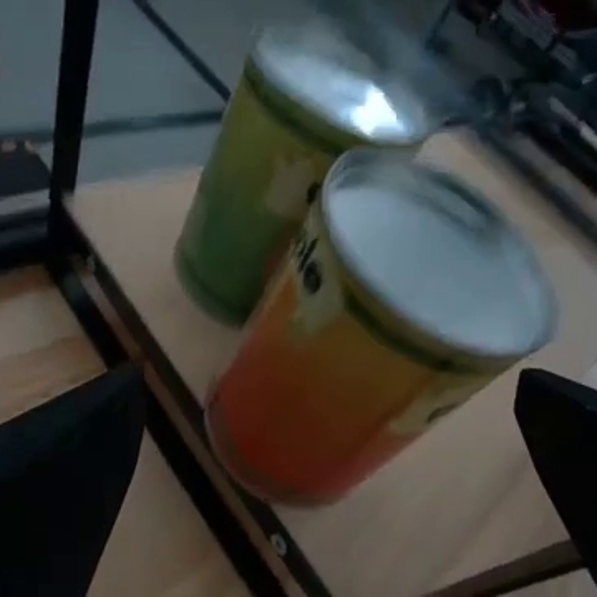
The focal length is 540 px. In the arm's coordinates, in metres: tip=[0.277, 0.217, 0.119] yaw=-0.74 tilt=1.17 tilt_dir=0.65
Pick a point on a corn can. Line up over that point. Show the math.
Corn can: at (314, 108)
Where the gripper would land: (186, 587)
Gap right in the picture ≈ -0.012 m, ignoring height (the point only appears right of the landing spot because of the viewpoint)
Gap up in the picture ≈ 0.089 m
Picture right, in the arm's axes = (cos(yaw), sin(yaw)) = (cos(-0.74), sin(-0.74)) = (0.738, -0.674)
Picture up, in the arm's axes = (-sin(yaw), cos(yaw)) = (0.674, 0.738)
Move = gap right × picture right + gap up × picture up = -0.012 × (0.738, -0.674) + 0.089 × (0.674, 0.738) = (0.051, 0.074) m
Goal = tip + move = (0.277, 0.217) + (0.051, 0.074) = (0.328, 0.291) m
Length of the move = √(0.051² + 0.074²) = 0.090 m
Lined up already (within 0.02 m)? 0.090 ≥ 0.02, so no
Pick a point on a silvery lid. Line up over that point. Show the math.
Silvery lid: at (320, 72)
Where the gripper would land: (186, 587)
Gap right in the picture ≈ -0.009 m, ignoring height (the point only appears right of the landing spot because of the viewpoint)
Gap up in the picture ≈ 0.118 m
Picture right, in the arm's axes = (cos(yaw), sin(yaw)) = (cos(-0.74), sin(-0.74)) = (0.738, -0.674)
Picture up, in the arm's axes = (-sin(yaw), cos(yaw)) = (0.674, 0.738)
Move = gap right × picture right + gap up × picture up = -0.009 × (0.738, -0.674) + 0.118 × (0.674, 0.738) = (0.073, 0.093) m
Goal = tip + move = (0.277, 0.217) + (0.073, 0.093) = (0.350, 0.310) m
Length of the move = √(0.073² + 0.093²) = 0.118 m
Lined up already (within 0.02 m)? 0.118 ≥ 0.02, so no
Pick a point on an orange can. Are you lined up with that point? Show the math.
Orange can: at (407, 309)
Where the gripper would land: (186, 587)
Gap right in the picture ≈ 0.012 m
Gap up in the picture ≈ 0.020 m
Picture right, in the arm's axes = (cos(yaw), sin(yaw)) = (cos(-0.74), sin(-0.74)) = (0.738, -0.674)
Picture up, in the arm's axes = (-sin(yaw), cos(yaw)) = (0.674, 0.738)
Move = gap right × picture right + gap up × picture up = 0.012 × (0.738, -0.674) + 0.020 × (0.674, 0.738) = (0.022, 0.007) m
Goal = tip + move = (0.277, 0.217) + (0.022, 0.007) = (0.299, 0.224) m
Length of the move = √(0.022² + 0.007²) = 0.023 m
Lined up (within 0.02 m)? 0.023 ≥ 0.02, so no
